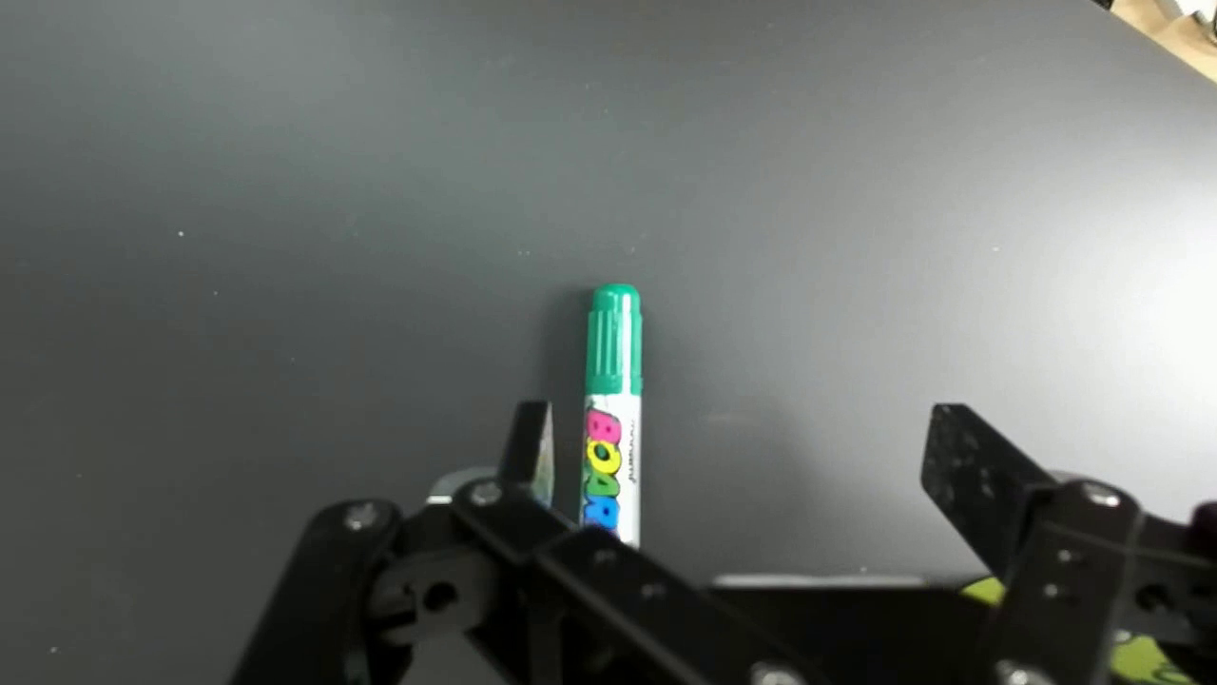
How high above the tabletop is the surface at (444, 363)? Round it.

0 inches.

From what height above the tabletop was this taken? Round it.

9 inches.

